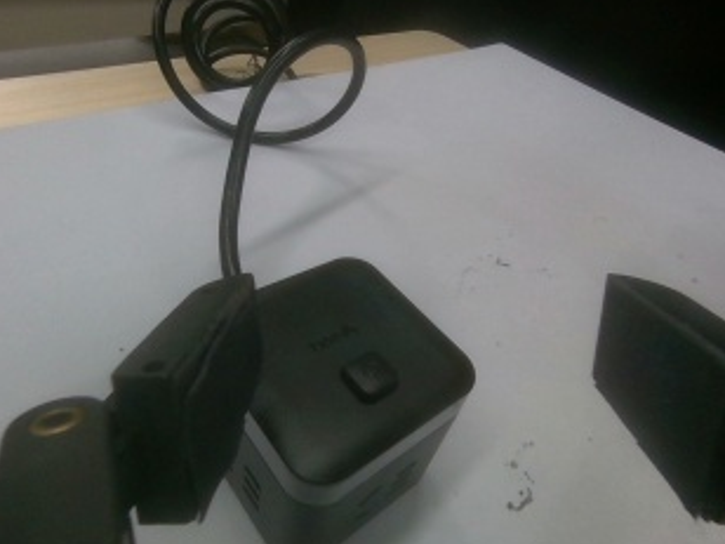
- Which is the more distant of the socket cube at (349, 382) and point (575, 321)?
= point (575, 321)
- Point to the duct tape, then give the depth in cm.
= no duct tape visible
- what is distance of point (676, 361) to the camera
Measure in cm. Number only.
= 7.8
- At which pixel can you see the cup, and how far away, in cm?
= not visible
